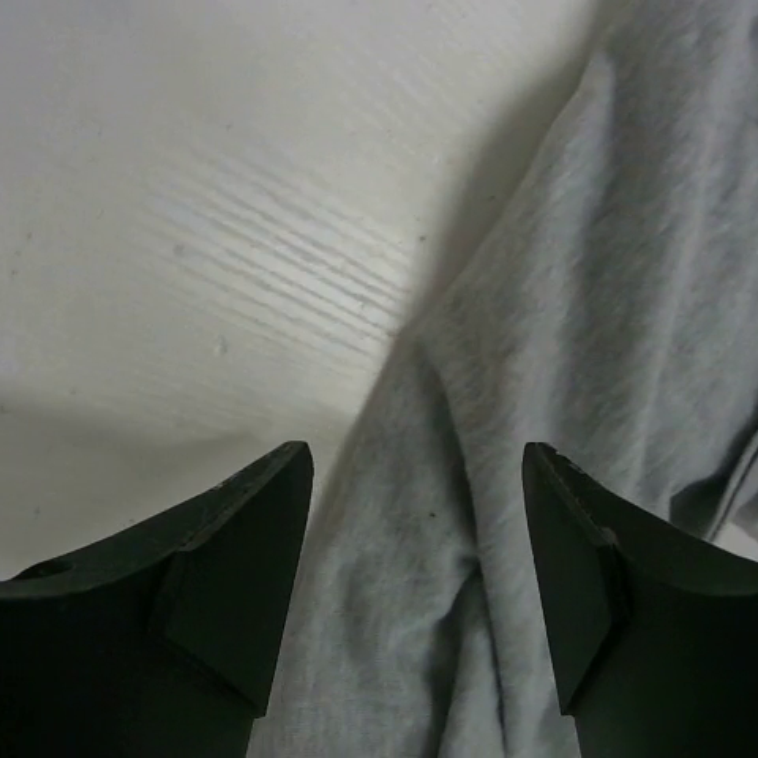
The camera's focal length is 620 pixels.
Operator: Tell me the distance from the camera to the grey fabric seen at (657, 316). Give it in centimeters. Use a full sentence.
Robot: The range from the camera to the grey fabric is 19.5 cm.
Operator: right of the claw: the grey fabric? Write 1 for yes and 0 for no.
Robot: 1
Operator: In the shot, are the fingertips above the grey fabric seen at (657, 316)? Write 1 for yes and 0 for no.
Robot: 0.
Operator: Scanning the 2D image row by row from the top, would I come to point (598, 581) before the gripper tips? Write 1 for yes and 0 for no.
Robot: 0.
